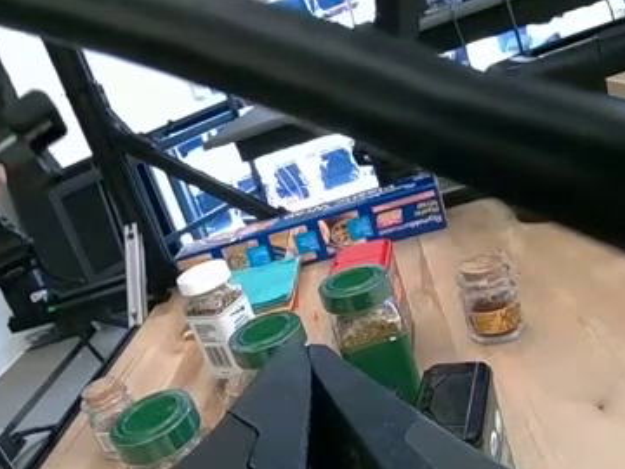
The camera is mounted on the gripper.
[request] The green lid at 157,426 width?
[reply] 4.2 cm
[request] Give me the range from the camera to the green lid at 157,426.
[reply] 27.6 cm
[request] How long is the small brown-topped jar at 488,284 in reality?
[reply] 6.6 cm
